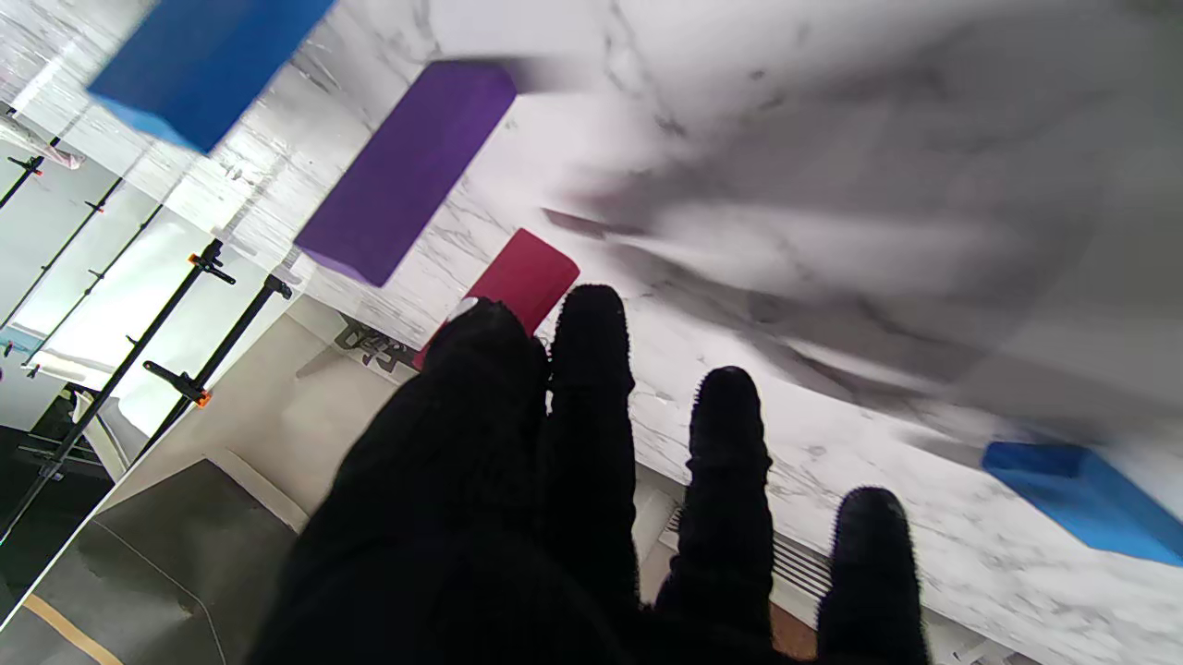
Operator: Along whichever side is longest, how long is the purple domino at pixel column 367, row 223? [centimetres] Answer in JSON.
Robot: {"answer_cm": 4.4}
